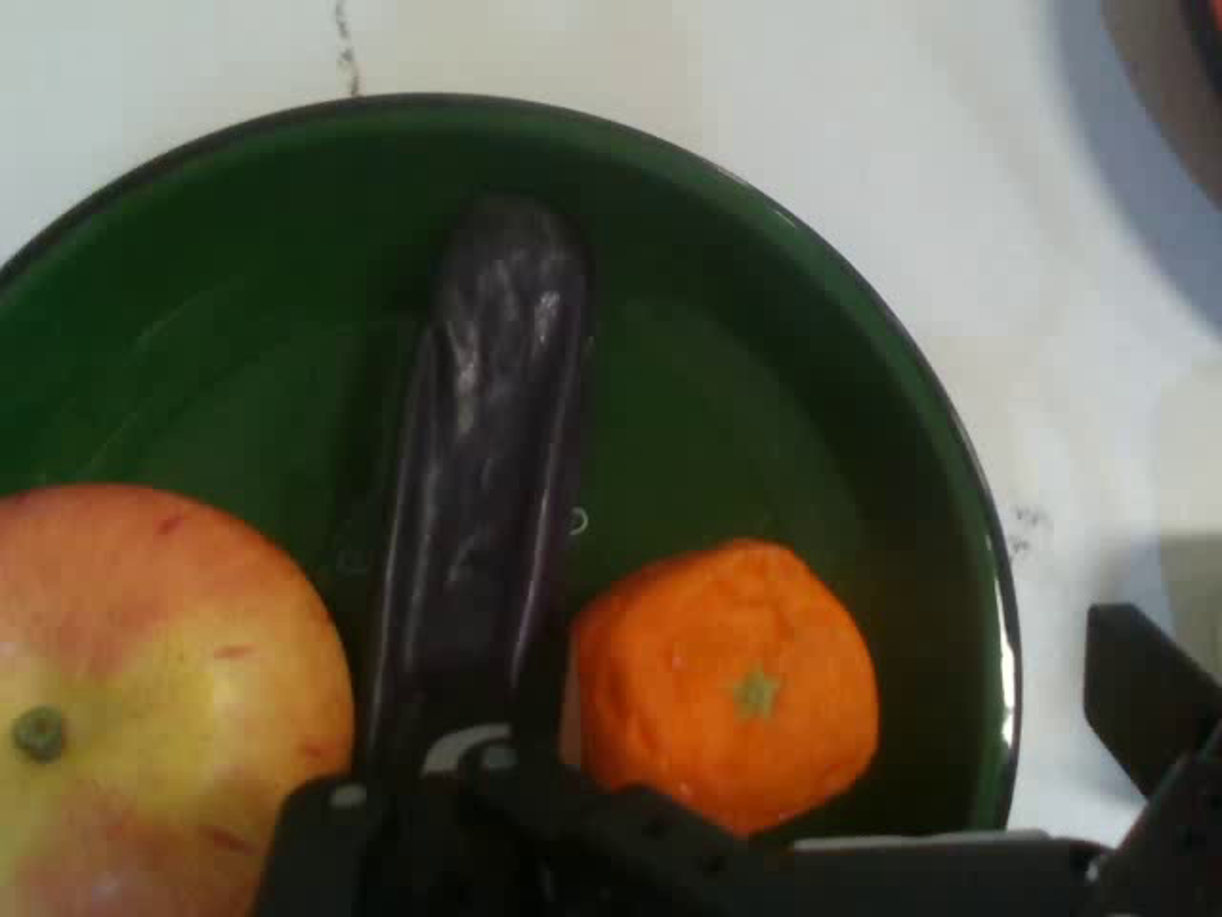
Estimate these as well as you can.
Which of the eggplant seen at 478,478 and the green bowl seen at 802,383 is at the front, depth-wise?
eggplant
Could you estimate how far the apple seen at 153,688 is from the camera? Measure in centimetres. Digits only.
16.7
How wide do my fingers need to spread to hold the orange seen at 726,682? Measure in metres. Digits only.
0.053
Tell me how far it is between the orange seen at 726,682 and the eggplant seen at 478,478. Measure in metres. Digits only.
0.059
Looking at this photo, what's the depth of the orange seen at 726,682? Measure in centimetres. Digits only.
19.8
